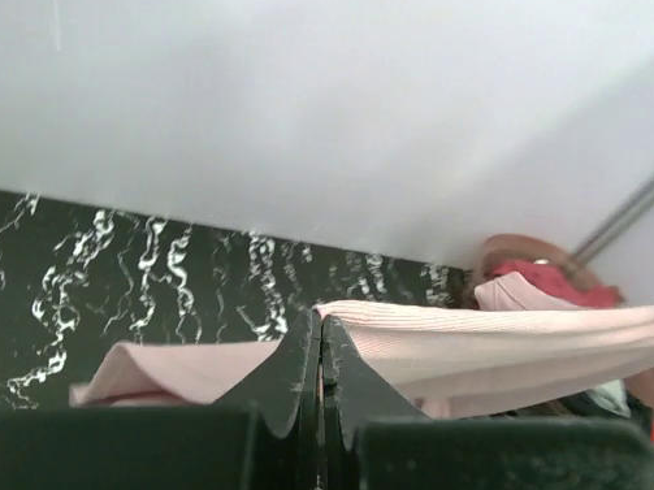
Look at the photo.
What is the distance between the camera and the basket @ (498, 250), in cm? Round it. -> Approximately 94 cm
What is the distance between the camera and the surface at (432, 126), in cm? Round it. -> Approximately 74 cm
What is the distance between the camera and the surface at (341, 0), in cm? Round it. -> Approximately 58 cm
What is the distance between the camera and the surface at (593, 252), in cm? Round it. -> Approximately 100 cm
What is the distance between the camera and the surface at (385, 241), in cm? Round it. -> Approximately 92 cm
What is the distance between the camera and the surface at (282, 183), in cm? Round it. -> Approximately 77 cm
